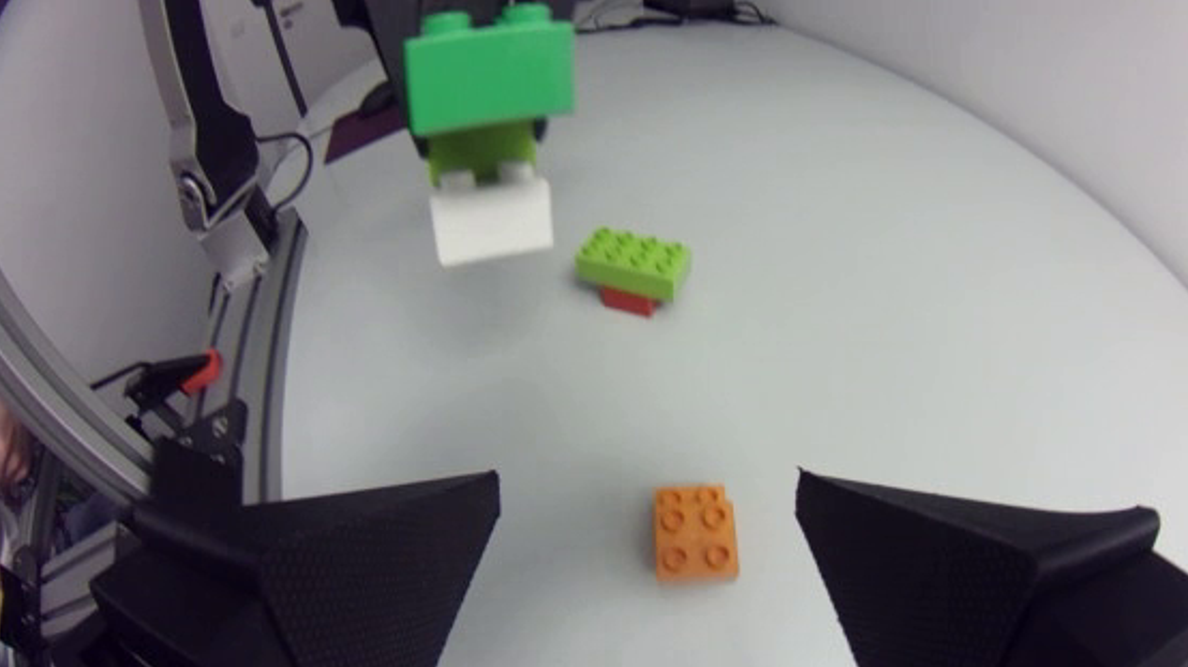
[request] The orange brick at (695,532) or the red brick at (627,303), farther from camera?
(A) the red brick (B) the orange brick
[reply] A
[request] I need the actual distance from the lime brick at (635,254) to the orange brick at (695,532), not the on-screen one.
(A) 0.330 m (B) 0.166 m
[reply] B
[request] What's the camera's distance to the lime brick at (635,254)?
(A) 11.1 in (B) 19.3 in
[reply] A
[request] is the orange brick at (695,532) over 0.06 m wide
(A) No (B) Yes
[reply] A
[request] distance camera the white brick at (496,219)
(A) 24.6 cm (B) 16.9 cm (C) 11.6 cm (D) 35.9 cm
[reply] C
